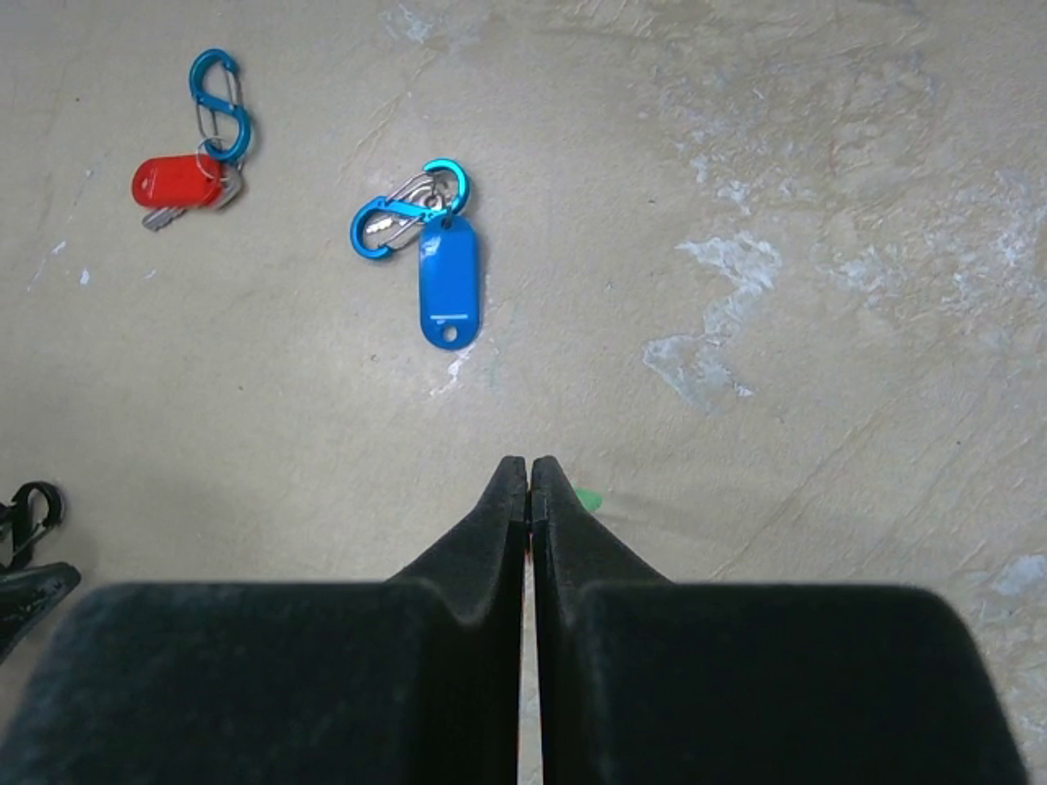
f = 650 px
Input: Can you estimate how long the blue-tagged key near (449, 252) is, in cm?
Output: 4.8 cm end to end.
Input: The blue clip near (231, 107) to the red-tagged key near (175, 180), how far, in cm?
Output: That's roughly 4.0 cm.
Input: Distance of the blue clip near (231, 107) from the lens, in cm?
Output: Roughly 26.3 cm.
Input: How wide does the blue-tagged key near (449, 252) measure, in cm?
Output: Looks like 2.3 cm.
